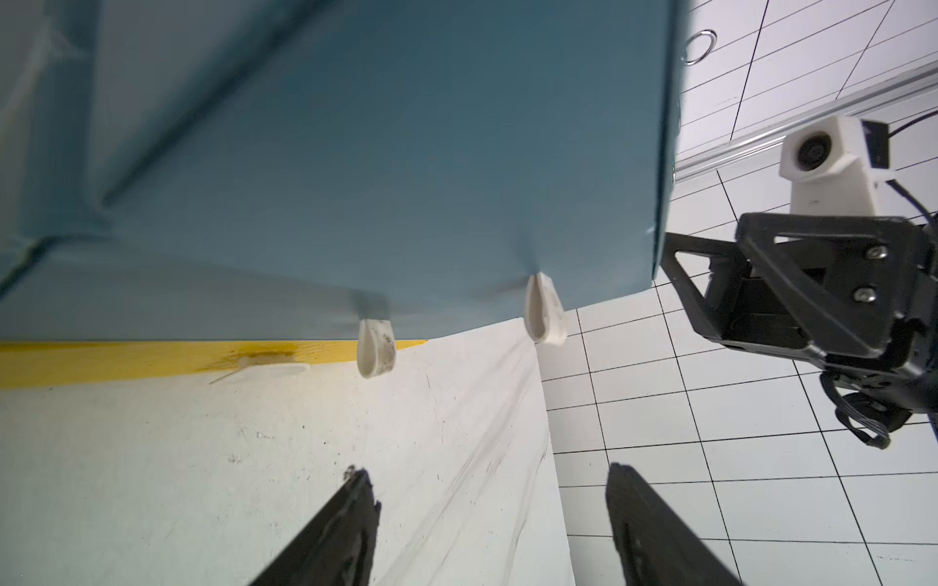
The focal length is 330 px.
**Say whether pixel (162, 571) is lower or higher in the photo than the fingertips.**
lower

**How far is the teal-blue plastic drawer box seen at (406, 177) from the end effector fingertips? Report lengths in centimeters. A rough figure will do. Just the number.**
8

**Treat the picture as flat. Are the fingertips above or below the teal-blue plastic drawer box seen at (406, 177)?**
below

